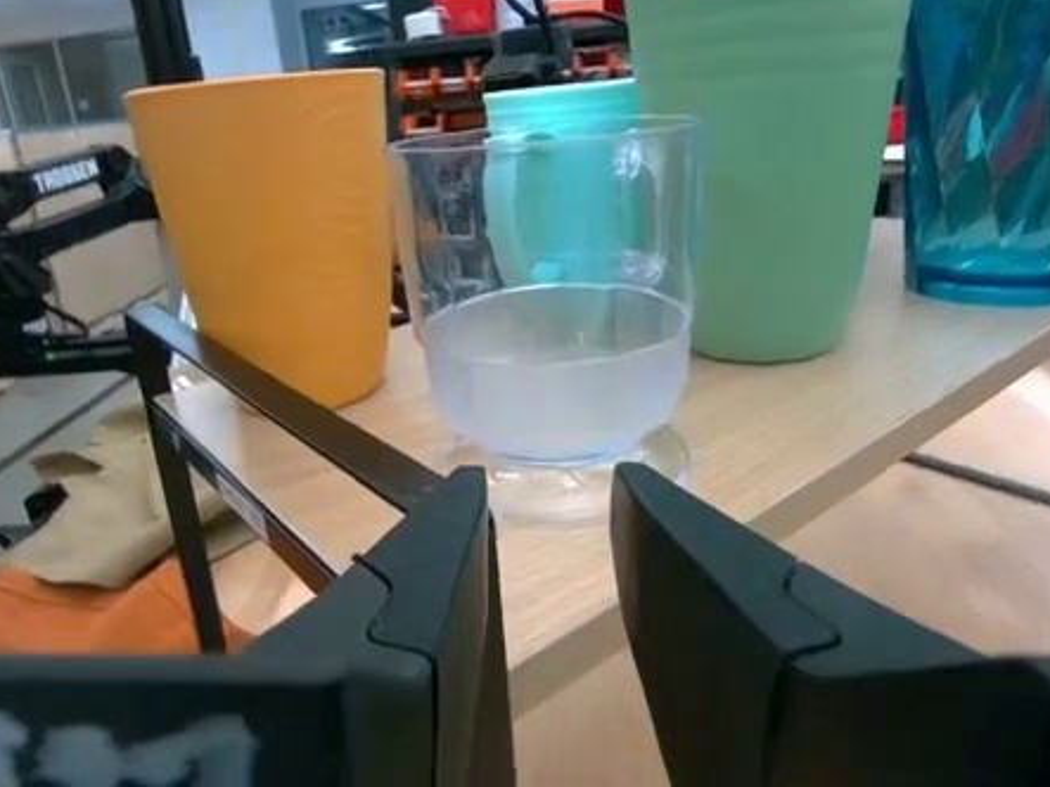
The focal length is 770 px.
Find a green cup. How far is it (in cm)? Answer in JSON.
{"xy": [766, 17], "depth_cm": 20.8}
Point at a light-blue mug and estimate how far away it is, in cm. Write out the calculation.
Pixel: (560, 216)
Edge pixels: (483, 185), (616, 180)
Size in the image = √((616 − 483)² + (185 − 180)²) = 133 px
True size ≈ 2.9 cm
Depth = focal length × true size / size in the image = 770 × 2.9 / 133 = 16.8 cm
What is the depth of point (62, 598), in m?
0.419
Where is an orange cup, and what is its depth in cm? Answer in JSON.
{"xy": [261, 148], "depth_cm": 21.2}
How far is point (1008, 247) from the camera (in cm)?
29.2
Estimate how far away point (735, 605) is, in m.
0.066
